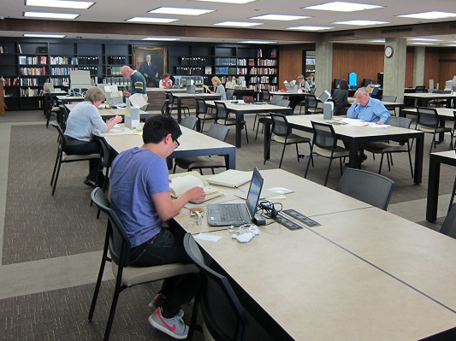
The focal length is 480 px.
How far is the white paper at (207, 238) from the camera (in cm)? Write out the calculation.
Edge pixels: (194, 235), (219, 239)
Actual span ≈ 12.1 cm
Span in pixels = √((219 − 194)² + (239 − 235)²) = 25 px
Distance from the camera = focal length × actual span ÷ span in pixels = 480 × 12.1 ÷ 25 = 232.3 cm
